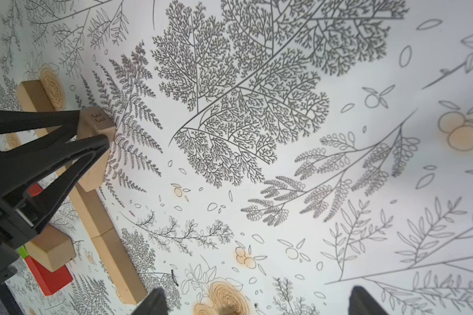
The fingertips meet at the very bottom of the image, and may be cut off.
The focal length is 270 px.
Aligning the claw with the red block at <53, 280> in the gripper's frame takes 27.8 centimetres to the left and 22.6 centimetres down.
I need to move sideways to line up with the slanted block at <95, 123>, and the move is 12.8 centimetres to the left.
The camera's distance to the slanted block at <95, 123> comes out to 21.2 centimetres.
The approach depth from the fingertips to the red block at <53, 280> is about 18.7 centimetres.
